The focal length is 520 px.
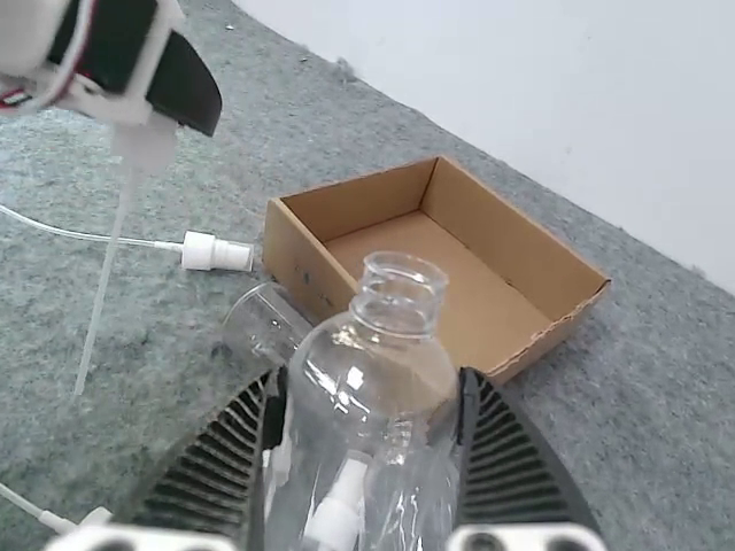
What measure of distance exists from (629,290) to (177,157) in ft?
1.202

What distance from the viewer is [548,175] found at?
49.2 cm

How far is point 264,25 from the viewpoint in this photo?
2.086 feet

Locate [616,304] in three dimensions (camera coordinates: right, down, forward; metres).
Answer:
(0.177, 0.021, 0.387)

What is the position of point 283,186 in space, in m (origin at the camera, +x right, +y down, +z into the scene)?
(-0.075, -0.070, 0.406)

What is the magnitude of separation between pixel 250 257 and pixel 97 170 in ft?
0.470

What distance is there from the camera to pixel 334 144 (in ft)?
1.543

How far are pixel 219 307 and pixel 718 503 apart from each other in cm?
30.0

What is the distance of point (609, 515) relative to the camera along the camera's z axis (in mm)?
263

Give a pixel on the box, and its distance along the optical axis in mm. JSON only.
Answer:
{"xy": [459, 257], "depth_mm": 385}

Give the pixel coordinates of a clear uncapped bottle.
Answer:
[374, 338]

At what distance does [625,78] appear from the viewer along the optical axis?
41.9cm

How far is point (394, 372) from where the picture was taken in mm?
120

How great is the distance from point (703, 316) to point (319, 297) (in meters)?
0.304

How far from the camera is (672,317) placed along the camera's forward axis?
391 mm

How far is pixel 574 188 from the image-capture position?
1.581ft

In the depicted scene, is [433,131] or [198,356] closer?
[198,356]

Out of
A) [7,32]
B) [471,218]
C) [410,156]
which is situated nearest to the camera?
[7,32]

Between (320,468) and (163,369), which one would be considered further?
(163,369)
